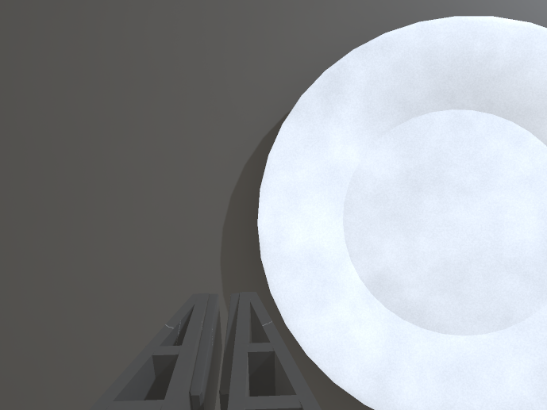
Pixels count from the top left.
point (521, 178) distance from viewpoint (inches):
9.0
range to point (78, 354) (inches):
9.9
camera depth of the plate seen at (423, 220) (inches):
9.1
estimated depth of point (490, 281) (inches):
8.9
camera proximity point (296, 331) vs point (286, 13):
point (296, 331)
